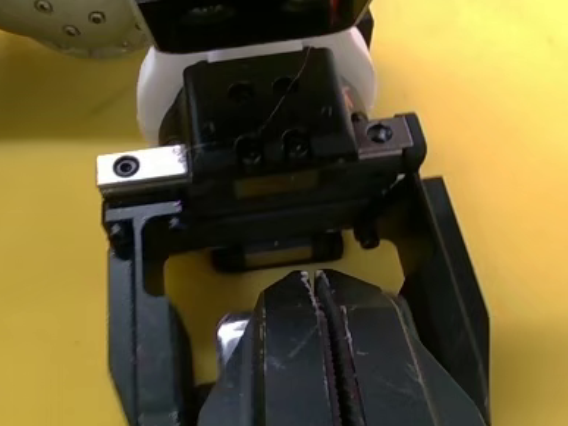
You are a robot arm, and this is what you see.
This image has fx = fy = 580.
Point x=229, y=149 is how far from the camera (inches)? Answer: around 4.7 inches
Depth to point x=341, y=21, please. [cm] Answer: around 10.9 centimetres
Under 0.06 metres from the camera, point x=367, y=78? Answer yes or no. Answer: no
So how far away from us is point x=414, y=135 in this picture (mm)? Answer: around 125 millimetres
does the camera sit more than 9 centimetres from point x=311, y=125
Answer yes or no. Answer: yes
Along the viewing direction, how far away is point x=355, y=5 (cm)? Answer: around 10.1 centimetres
